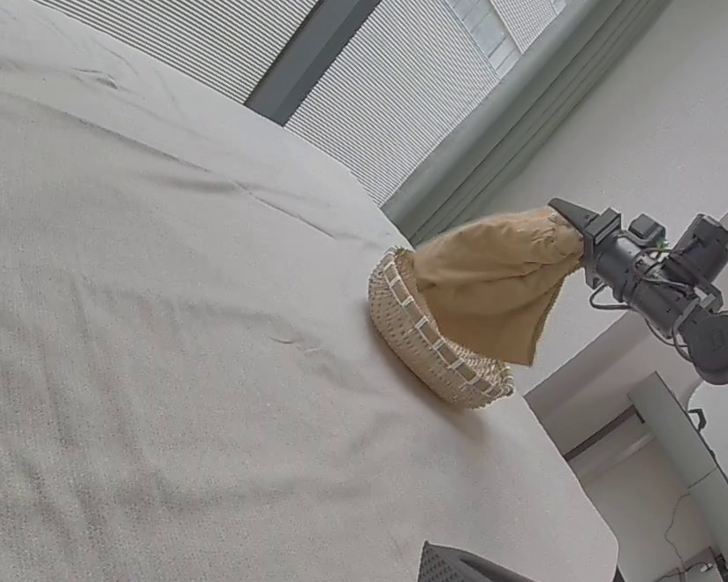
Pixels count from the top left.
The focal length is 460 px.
From where the picture was taken, point [334, 331] is about 54.2 cm away.
The estimated depth of point [121, 195] from the camera is 40.6 cm.
Of point [205, 244] and point [503, 239], the one with the larger depth is point [503, 239].
The distance separating point [276, 222] and point [205, 244] is roughly 21.9 cm.
Of the two, point [276, 222] and point [261, 391], the farther is point [276, 222].
The direct distance between point [334, 331] and point [503, 239] works out to 24.5 cm.
The straight-line distance between point [121, 195] and point [322, 36] is 116.1 cm.
Measured from the camera, point [322, 36] is 133.6 cm away.
